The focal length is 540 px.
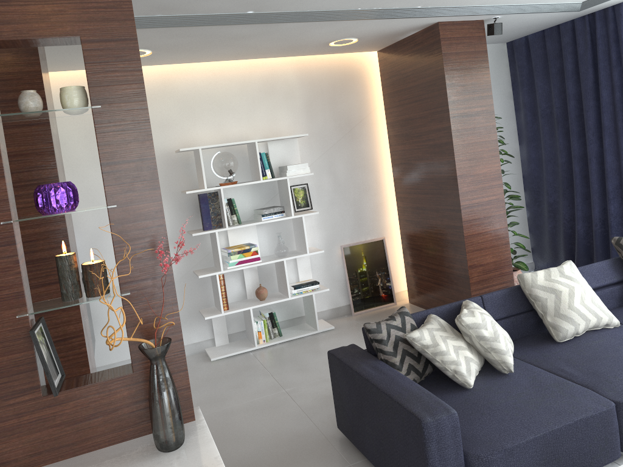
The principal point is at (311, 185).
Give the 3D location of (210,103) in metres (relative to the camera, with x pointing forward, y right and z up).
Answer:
(4.85, -0.91, 0.74)

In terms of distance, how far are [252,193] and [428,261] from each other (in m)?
1.76

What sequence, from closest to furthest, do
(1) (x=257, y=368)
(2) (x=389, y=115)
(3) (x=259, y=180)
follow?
1. (1) (x=257, y=368)
2. (3) (x=259, y=180)
3. (2) (x=389, y=115)

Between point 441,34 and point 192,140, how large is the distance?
231cm

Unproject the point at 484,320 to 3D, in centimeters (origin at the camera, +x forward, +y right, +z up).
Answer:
(298, 96, -75)

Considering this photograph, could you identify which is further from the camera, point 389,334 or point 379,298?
point 379,298

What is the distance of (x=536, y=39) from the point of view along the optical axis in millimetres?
5494

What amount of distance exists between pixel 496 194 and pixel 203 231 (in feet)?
8.19

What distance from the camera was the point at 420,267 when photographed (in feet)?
16.9

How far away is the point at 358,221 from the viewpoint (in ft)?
17.7

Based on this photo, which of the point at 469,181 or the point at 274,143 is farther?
the point at 274,143

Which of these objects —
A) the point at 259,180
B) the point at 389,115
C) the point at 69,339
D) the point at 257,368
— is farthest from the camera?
the point at 389,115

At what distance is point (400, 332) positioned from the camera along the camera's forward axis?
292cm

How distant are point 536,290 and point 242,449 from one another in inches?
78.7

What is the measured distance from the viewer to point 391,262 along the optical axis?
5.52m

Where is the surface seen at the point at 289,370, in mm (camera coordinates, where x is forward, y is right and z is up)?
(4141, -166, -1427)

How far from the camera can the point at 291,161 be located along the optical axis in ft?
16.7

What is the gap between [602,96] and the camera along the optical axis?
4.86m

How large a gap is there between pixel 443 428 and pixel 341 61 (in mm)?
3842

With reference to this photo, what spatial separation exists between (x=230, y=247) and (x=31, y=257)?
2151 mm

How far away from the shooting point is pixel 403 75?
4.94m

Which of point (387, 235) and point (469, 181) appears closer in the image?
point (469, 181)

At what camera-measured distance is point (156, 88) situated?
4.67m
